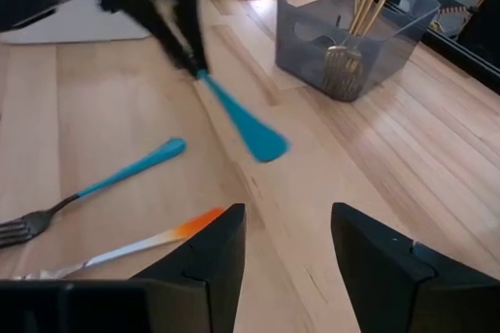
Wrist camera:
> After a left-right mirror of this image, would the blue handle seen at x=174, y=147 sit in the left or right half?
right
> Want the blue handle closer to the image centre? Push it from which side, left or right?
left
